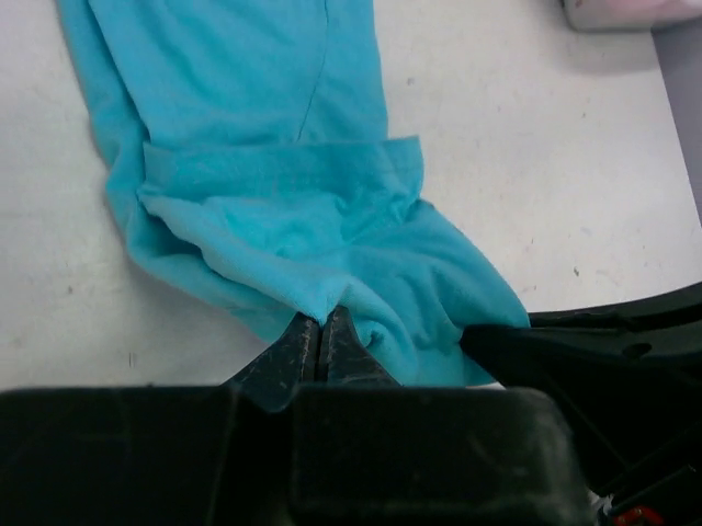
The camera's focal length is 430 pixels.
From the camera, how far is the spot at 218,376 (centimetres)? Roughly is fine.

The camera is 24 cm from the spot at 218,376.

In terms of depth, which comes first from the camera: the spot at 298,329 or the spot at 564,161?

It's the spot at 298,329.

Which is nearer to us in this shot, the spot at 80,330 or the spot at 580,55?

That would be the spot at 80,330.

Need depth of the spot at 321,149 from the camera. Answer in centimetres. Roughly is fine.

The spot at 321,149 sits about 25 cm away.

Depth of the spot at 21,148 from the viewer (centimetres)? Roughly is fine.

Depth: 20 cm.

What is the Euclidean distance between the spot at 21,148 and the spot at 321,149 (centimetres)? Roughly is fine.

Roughly 15 cm in a straight line.

